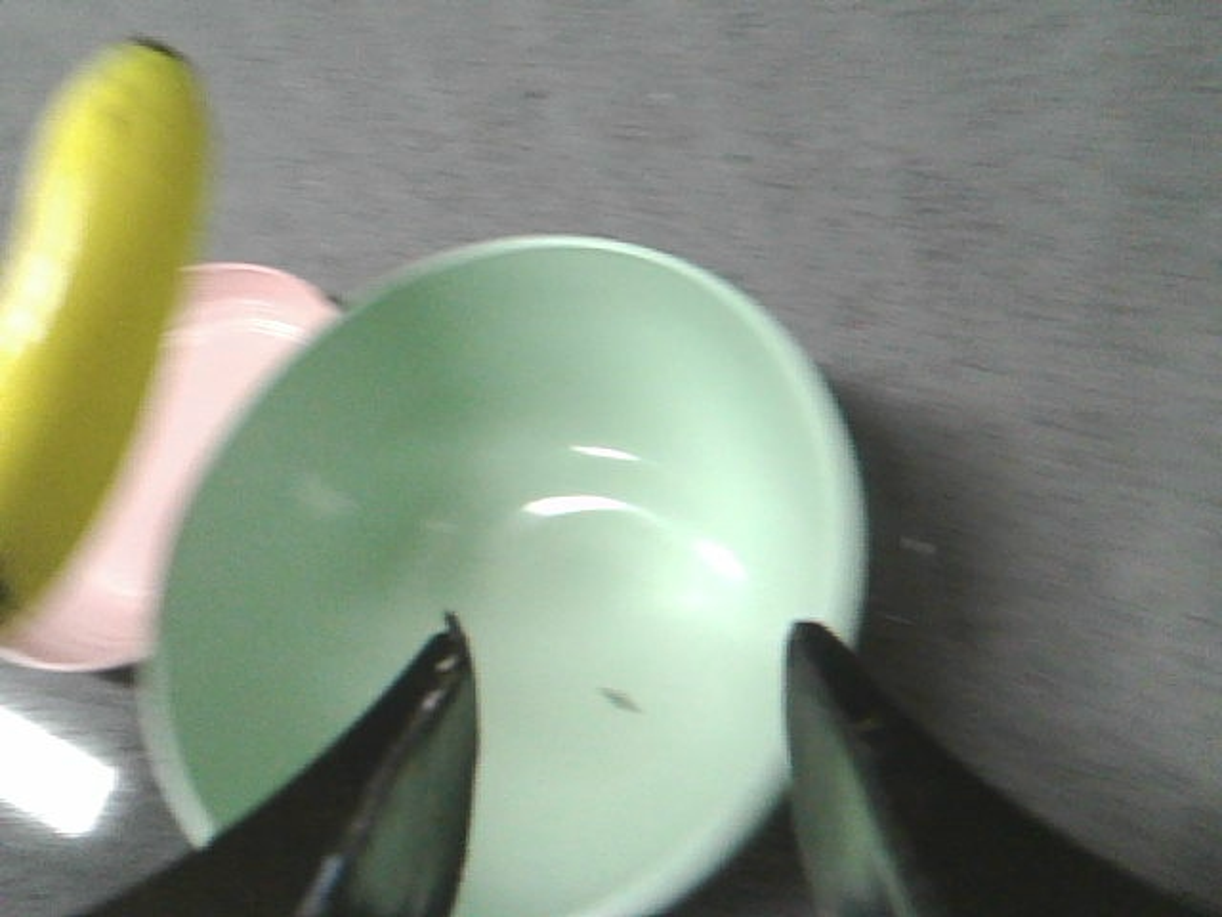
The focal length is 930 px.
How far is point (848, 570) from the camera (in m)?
0.211
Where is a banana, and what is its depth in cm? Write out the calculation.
Location: (107, 218)
Opposite edges: (6, 621), (151, 41)
Size in the image = sqrt((151 - 6)^2 + (621 - 41)^2) = 598 px
Physical size: about 15.8 cm
Depth = focal length * physical size / size in the image = 930 * 15.8 / 598 = 24.6 cm
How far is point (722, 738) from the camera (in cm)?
27.2
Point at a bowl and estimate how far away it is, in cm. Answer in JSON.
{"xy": [558, 440], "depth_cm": 32.8}
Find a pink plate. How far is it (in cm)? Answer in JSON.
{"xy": [249, 316], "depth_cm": 44.5}
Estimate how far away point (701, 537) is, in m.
0.311
